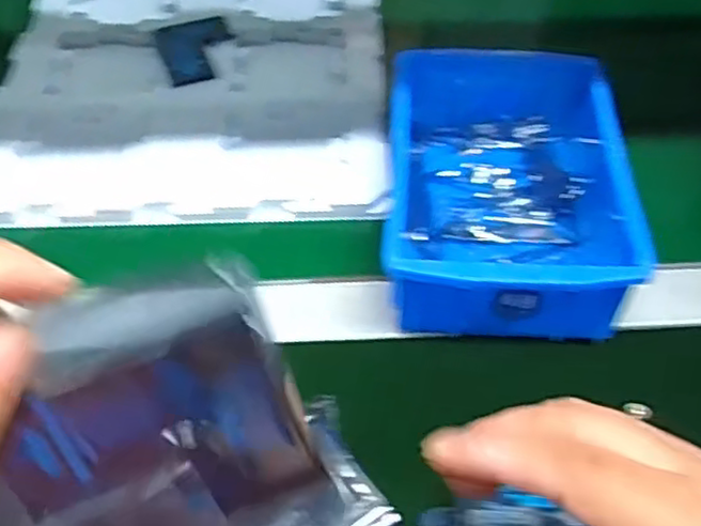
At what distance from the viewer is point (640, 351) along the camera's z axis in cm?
44.0

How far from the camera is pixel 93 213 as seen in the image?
0.48 meters

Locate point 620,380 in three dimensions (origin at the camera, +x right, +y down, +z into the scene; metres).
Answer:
(0.163, 0.070, 0.445)

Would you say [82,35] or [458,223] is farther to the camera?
[82,35]

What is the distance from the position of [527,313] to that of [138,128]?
30.4cm

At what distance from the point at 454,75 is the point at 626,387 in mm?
238

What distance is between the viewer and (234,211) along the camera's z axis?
487 millimetres

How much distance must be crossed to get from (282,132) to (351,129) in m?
0.05

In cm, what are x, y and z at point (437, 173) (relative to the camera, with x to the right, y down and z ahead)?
(5.8, -5.9, 49.7)

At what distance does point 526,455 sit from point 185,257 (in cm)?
33.6

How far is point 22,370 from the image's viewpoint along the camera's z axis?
0.607 ft

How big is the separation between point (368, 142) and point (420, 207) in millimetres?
72

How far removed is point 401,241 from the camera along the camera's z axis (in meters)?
0.46

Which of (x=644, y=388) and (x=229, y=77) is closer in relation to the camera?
(x=644, y=388)

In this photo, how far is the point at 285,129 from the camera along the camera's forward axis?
1.747 ft

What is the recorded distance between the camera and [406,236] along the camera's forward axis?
461mm

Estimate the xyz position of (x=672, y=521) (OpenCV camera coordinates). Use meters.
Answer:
(0.083, 0.066, 0.187)

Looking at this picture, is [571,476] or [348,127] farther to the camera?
[348,127]

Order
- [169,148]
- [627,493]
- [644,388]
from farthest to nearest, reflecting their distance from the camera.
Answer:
[169,148] → [644,388] → [627,493]

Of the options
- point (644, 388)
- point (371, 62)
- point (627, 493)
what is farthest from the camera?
point (371, 62)

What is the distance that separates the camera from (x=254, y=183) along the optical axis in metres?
0.50

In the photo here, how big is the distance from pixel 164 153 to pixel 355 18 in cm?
20.6

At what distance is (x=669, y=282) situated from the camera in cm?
45.2
